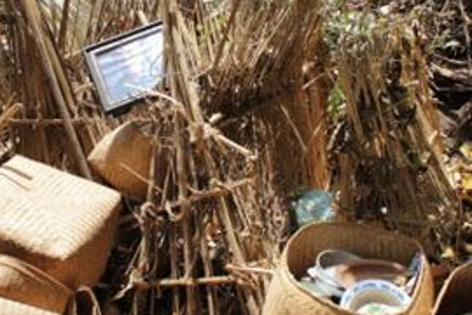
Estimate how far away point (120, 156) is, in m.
4.172
